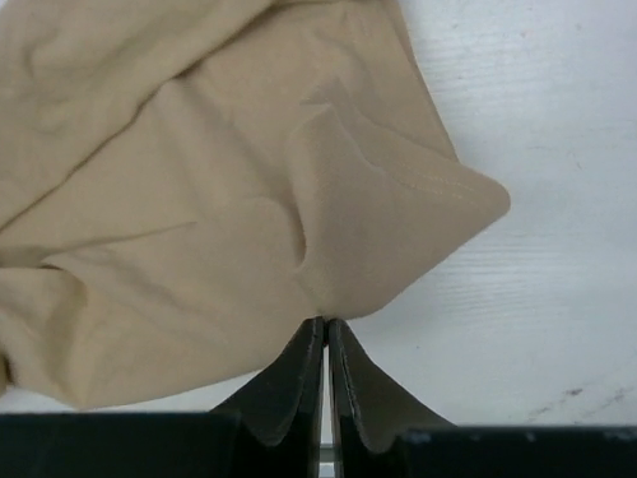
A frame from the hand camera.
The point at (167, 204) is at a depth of 279 mm.
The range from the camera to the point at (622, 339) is 276 mm.
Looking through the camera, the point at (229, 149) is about 267 mm away.
